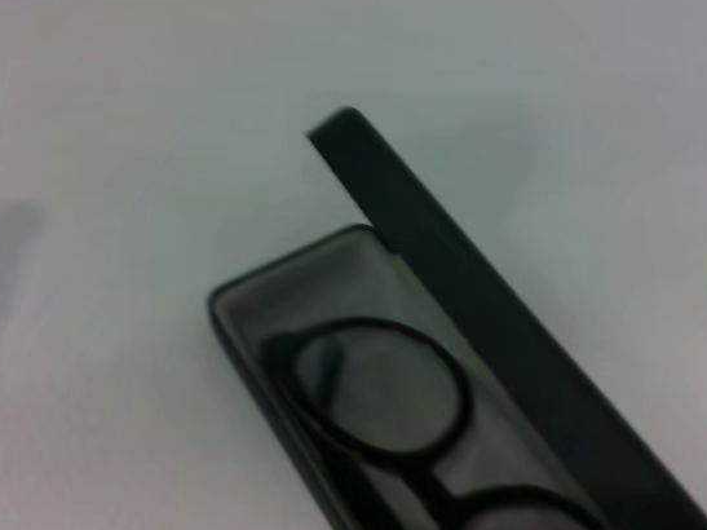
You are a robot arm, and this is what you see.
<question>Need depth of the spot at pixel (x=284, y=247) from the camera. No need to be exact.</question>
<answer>Roughly 0.29 m from the viewpoint.</answer>
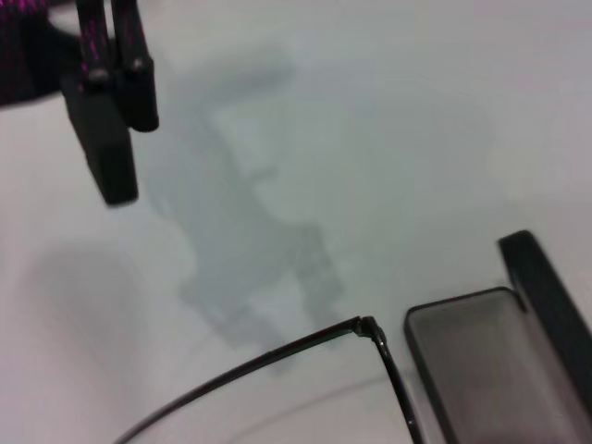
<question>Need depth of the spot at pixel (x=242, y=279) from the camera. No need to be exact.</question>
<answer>Roughly 0.35 m from the viewpoint.</answer>
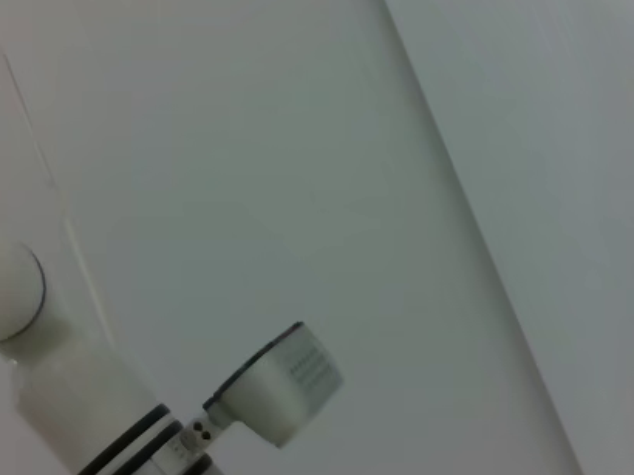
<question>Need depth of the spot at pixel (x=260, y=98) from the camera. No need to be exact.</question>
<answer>Roughly 0.91 m from the viewpoint.</answer>
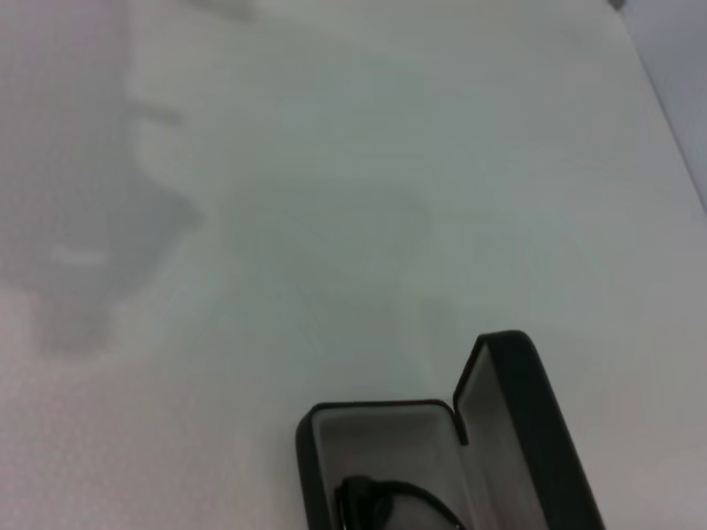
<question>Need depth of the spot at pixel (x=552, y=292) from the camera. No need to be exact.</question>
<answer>Roughly 0.37 m from the viewpoint.</answer>
